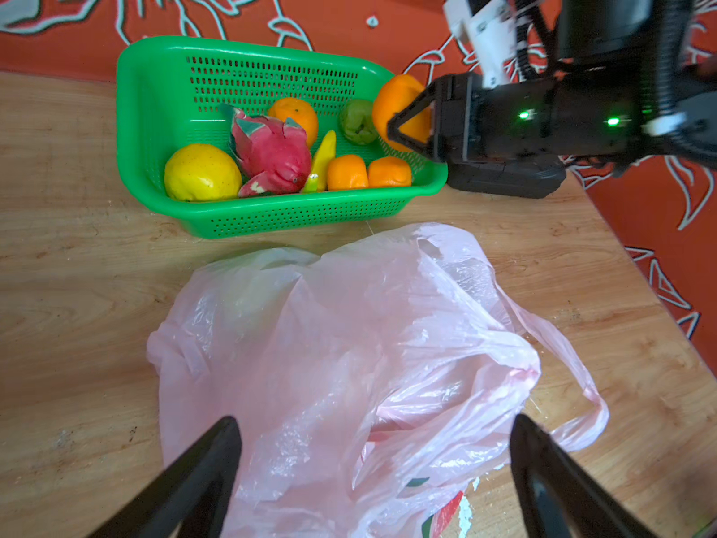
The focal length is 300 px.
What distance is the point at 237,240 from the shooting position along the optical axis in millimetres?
388

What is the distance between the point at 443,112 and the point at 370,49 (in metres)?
0.36

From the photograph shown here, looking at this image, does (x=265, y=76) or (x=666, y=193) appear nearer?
(x=265, y=76)

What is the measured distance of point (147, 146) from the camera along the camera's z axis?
0.33m

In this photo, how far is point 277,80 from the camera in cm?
45.2

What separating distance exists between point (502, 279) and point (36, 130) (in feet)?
2.15

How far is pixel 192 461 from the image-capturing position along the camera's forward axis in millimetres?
77

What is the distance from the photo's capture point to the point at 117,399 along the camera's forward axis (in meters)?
0.29

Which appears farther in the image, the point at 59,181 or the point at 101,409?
the point at 59,181

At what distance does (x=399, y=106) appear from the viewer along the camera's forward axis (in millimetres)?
324

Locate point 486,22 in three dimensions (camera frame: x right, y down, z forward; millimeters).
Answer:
(110, -197, 246)

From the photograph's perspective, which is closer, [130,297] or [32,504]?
[32,504]

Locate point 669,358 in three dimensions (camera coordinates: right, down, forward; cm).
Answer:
(53.0, 14.3, 49.1)

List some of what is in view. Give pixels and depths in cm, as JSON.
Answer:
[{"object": "table", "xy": [53, 279], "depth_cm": 31.6}, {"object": "green basket", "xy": [136, 139], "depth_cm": 30.2}]

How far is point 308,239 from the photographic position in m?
0.42

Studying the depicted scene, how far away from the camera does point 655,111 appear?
0.555 feet

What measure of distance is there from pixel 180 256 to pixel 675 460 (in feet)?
2.29

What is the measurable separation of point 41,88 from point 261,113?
275 mm
